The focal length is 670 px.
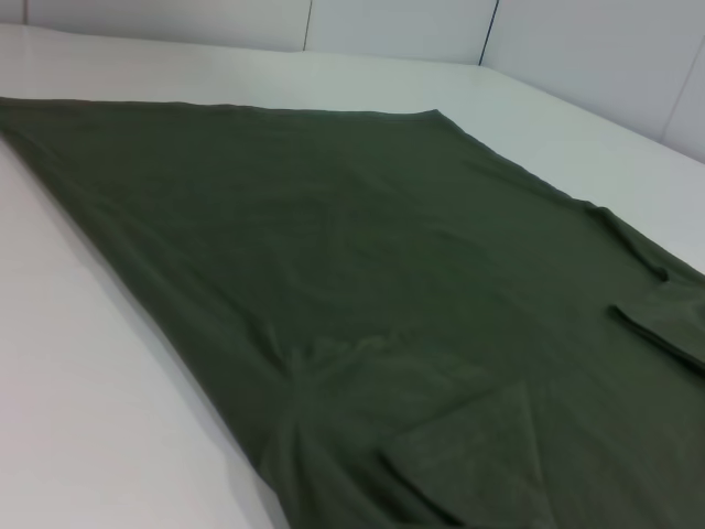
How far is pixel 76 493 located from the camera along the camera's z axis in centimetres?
25.5

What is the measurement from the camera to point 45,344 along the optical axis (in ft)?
1.071

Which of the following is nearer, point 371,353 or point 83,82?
point 371,353

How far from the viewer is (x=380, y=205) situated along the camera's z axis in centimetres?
56.6

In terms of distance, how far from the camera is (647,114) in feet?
3.353

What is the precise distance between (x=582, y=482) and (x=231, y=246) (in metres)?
0.256

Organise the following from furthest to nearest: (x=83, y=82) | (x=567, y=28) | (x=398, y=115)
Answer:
(x=567, y=28), (x=398, y=115), (x=83, y=82)

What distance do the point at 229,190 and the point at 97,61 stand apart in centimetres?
34.8

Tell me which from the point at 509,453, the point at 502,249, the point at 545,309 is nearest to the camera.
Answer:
the point at 509,453

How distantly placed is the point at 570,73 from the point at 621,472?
3.041 feet

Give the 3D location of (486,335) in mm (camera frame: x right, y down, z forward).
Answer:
(86, 41, 413)

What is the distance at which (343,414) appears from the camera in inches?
12.53

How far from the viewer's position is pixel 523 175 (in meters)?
0.710

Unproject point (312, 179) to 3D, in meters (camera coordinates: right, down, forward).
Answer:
(-0.029, -0.078, 0.585)

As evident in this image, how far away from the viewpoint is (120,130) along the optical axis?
0.591 m

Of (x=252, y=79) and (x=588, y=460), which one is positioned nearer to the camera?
(x=588, y=460)

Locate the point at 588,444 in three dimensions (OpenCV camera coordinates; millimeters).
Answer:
(122, 88, 340)

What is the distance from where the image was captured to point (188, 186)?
519mm

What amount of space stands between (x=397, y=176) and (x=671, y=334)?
28.2 centimetres

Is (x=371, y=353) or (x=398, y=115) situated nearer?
(x=371, y=353)

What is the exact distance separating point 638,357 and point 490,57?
0.932 metres

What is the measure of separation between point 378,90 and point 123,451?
28.84 inches

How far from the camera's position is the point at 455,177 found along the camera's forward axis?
0.666 meters
